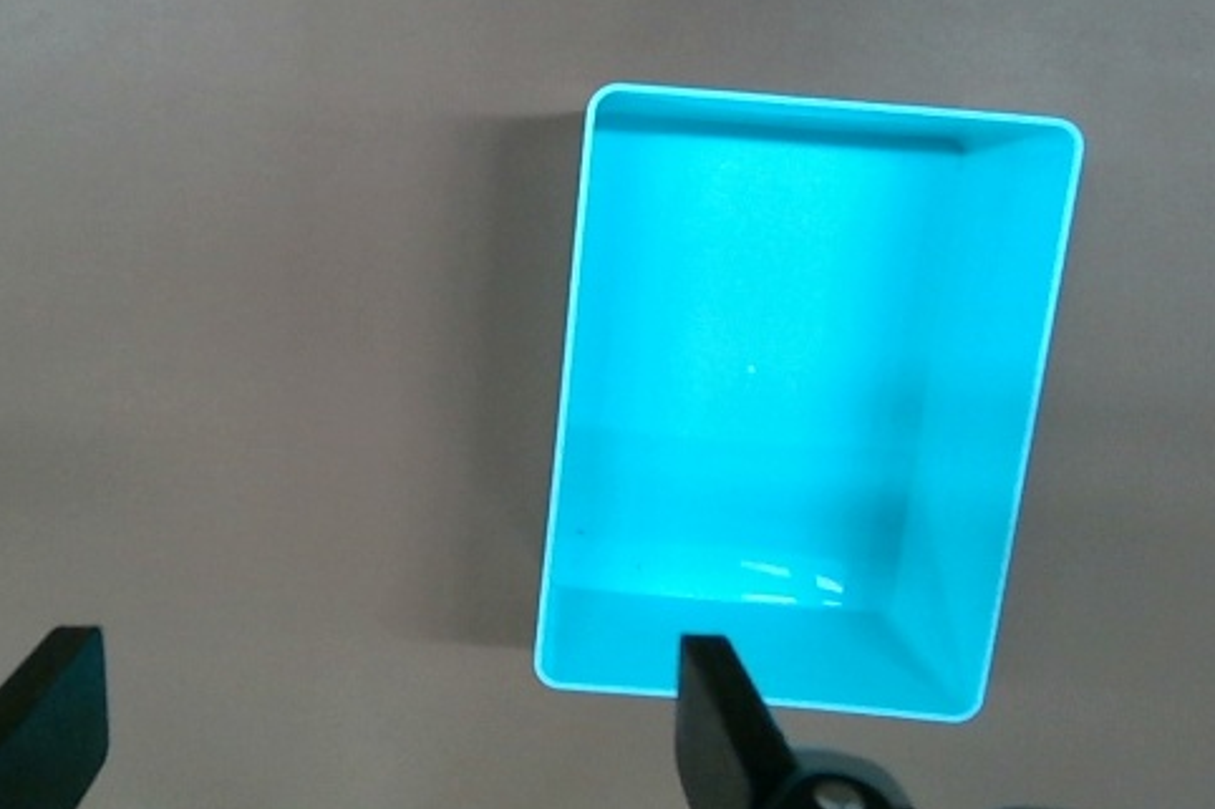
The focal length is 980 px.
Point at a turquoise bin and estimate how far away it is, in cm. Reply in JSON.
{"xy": [815, 281], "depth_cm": 55.3}
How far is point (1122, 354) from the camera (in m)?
0.55
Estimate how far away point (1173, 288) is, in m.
0.54
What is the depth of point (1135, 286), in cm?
54.3
